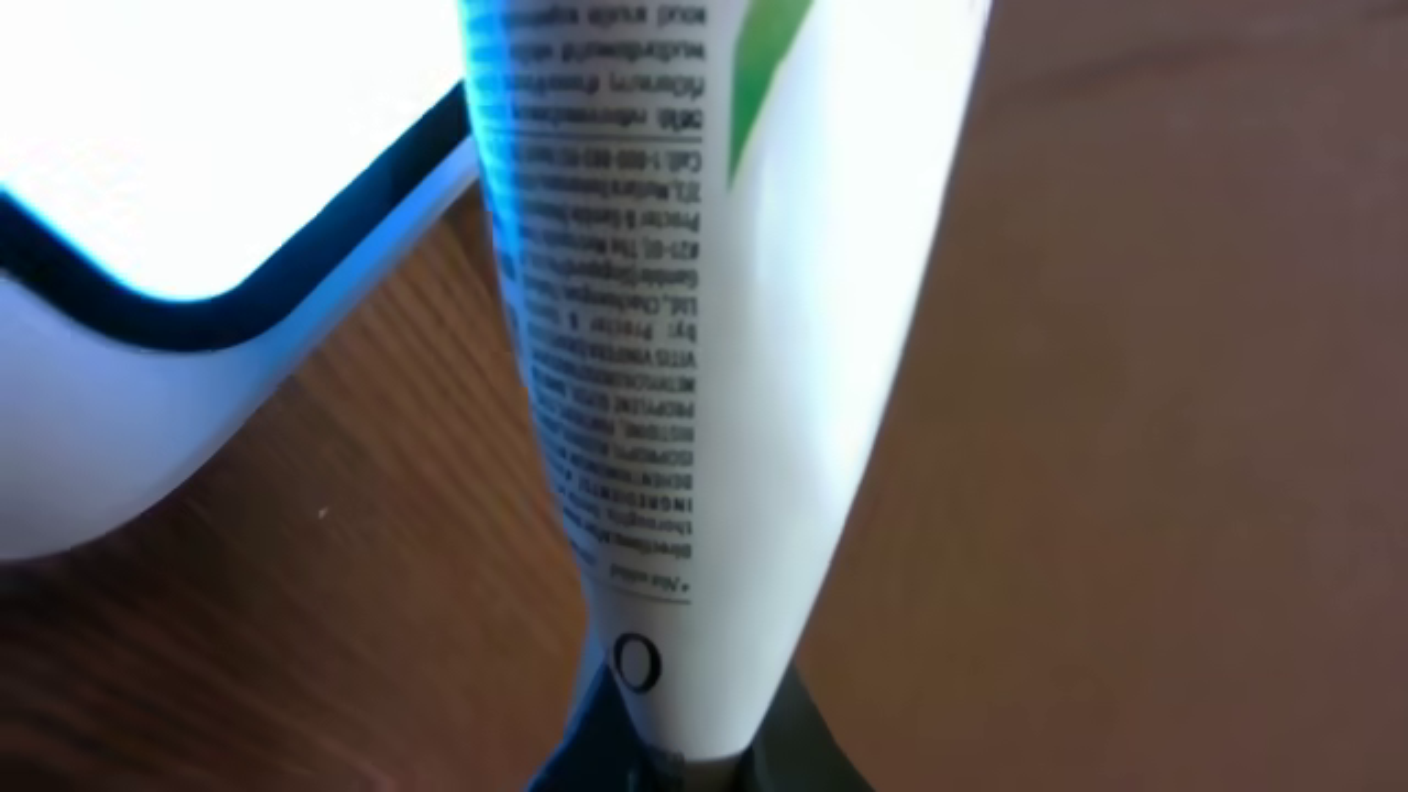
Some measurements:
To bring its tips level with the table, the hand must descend 10.8 centimetres.
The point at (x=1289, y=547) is 24.0 centimetres above the table.
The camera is 14.8 centimetres above the table.
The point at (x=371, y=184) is 7.0 centimetres above the table.
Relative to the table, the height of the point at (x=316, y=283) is 6.5 centimetres.
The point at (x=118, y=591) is 0.0 centimetres above the table.
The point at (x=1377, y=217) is 23.7 centimetres above the table.
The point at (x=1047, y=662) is 16.1 centimetres above the table.
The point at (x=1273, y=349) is 22.2 centimetres above the table.
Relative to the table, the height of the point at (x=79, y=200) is 6.7 centimetres.
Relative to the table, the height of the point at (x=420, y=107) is 7.4 centimetres.
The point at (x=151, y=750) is 0.0 centimetres above the table.
